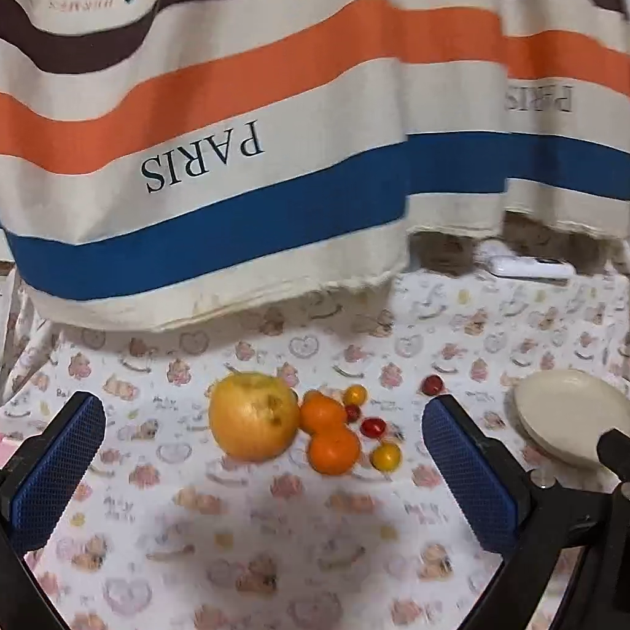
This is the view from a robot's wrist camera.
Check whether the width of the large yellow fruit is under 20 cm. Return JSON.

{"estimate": true}

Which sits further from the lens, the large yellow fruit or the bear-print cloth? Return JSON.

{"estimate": "large yellow fruit"}

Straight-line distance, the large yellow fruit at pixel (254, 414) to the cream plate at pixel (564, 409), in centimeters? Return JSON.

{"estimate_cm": 38.1}

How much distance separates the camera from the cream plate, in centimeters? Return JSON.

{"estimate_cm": 33.3}

